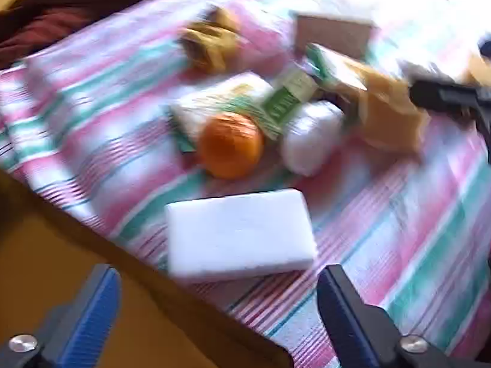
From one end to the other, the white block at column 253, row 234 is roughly 10.1 centimeters.
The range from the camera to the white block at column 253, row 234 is 25.0 centimeters.
